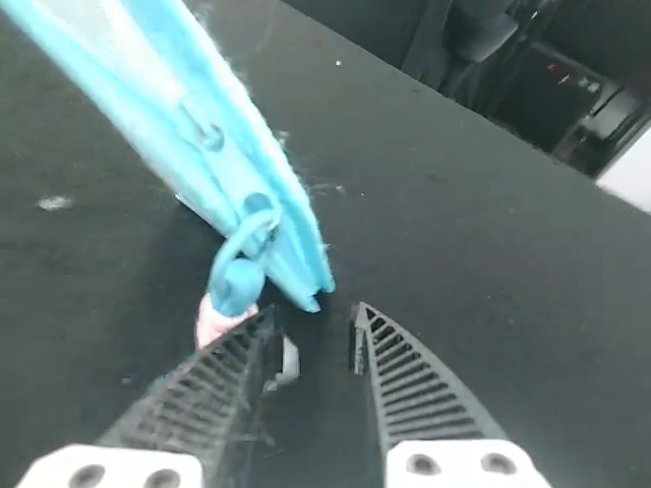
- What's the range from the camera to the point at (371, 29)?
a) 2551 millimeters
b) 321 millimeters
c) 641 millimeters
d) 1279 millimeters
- c)
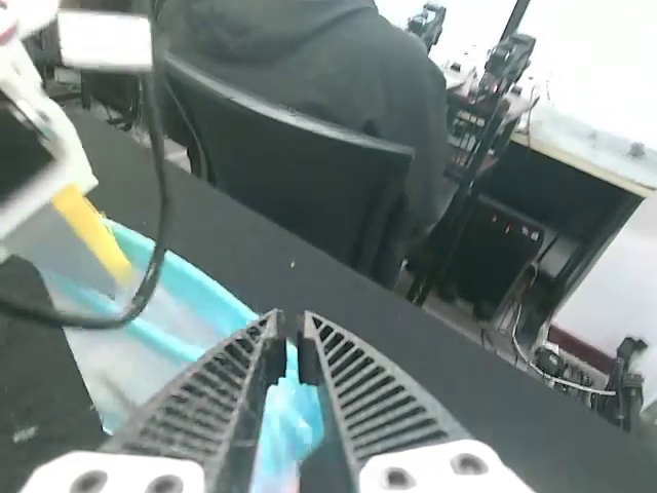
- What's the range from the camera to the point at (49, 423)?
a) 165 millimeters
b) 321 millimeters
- b)
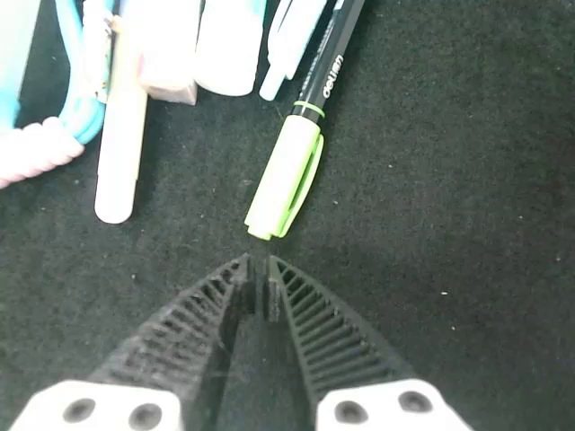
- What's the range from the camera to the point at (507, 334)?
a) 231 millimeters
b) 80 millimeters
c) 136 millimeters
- c)
